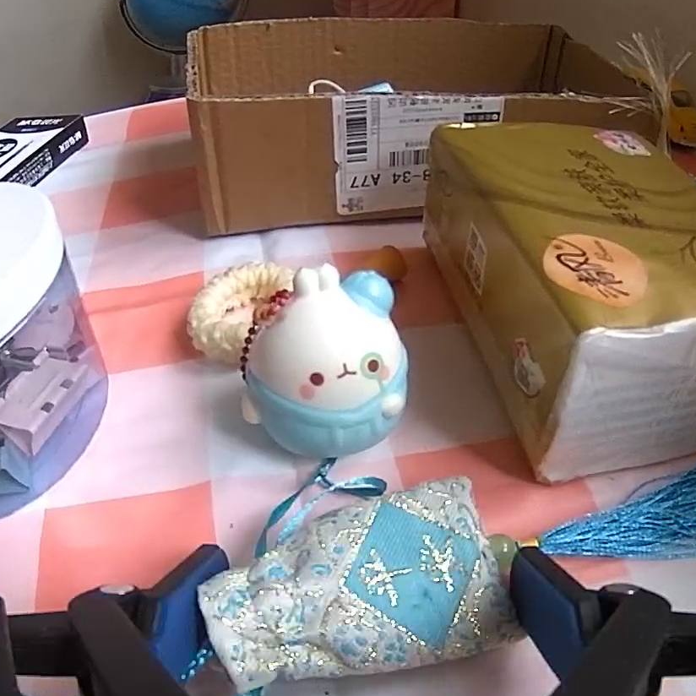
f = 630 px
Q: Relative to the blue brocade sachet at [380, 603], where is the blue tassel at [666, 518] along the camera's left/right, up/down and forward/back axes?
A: Right: 8.8 cm, up: 0.8 cm and forward: 4.6 cm
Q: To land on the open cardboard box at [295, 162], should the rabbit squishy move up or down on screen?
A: Up
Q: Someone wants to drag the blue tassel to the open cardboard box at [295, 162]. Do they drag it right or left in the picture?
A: Left
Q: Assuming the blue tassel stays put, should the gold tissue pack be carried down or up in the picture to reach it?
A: Down
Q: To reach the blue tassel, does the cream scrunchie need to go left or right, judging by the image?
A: Right
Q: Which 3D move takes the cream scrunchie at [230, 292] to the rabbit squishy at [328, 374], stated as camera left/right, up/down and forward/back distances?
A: Right: 4.0 cm, down: 3.3 cm and back: 6.1 cm
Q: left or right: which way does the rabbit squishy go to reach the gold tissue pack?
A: Right
